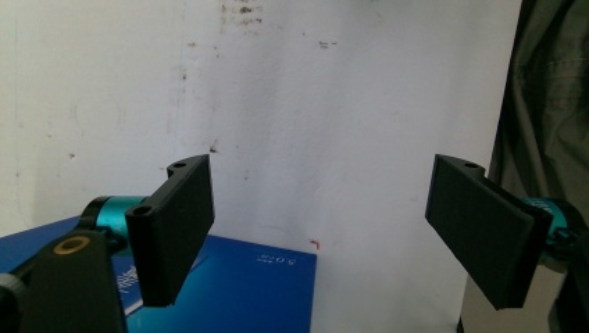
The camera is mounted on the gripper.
Question: what is distance of the point at x=200, y=82 to the camera
Answer in a sentence.
Answer: The point at x=200, y=82 has a depth from the camera of 11.5 inches.

Question: Depth check: which is nearer the camera, the point at x=245, y=319 or the point at x=247, y=219? Answer in a sentence.
Answer: Between the point at x=247, y=219 and the point at x=245, y=319, the nearer to the camera turns out to be the point at x=245, y=319.

Question: Compute the norm of the vector from the point at x=317, y=218 to the point at x=200, y=82. Answer in a sentence.
Answer: Measured point to point, the point at x=317, y=218 and the point at x=200, y=82 are 6.8 inches apart.

Question: Give me the range from the camera to the point at x=548, y=135. Answer in a sentence.
Answer: The range from the camera to the point at x=548, y=135 is 11.2 inches.

Question: The point at x=53, y=139 is how far from the camera? Answer in a sentence.
Answer: From the viewpoint of this photo, the point at x=53, y=139 is 12.3 inches away.

Question: quick q: the point at x=317, y=218 under 28 inches from the cam?
Answer: yes

Question: How far away from the viewer does the point at x=68, y=115 sit? Answer in a sentence.
Answer: Along the camera's viewing axis, the point at x=68, y=115 is 12.2 inches out.

